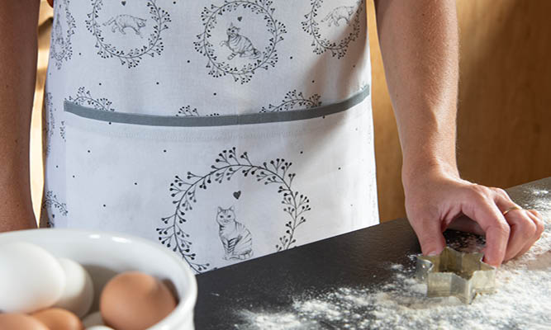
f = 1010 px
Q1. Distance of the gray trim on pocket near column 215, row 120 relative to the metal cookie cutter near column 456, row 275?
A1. Roughly 36.9 cm in a straight line.

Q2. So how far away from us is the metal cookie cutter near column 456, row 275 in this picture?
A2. Looks like 92.9 cm.

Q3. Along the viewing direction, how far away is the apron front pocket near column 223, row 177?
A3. Around 117.6 cm.

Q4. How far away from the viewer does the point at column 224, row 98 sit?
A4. Its depth is about 116.5 cm.

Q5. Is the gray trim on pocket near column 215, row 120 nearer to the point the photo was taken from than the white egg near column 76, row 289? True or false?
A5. false

